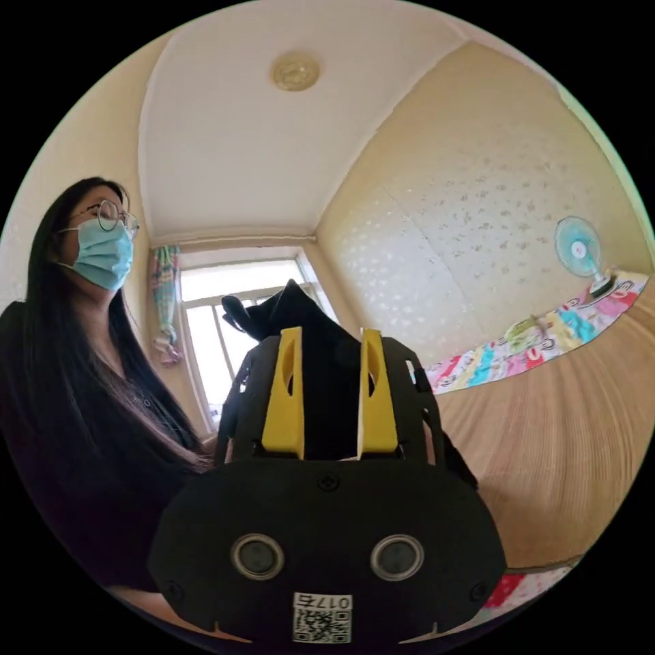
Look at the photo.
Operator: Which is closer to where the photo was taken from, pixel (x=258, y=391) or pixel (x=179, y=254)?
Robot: Pixel (x=258, y=391).
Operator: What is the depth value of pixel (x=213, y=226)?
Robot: 2.08 m.
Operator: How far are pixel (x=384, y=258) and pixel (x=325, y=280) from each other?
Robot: 1.00 m.
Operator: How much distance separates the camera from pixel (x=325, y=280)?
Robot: 2.75 m.
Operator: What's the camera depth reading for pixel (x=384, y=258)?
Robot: 2.03 m.
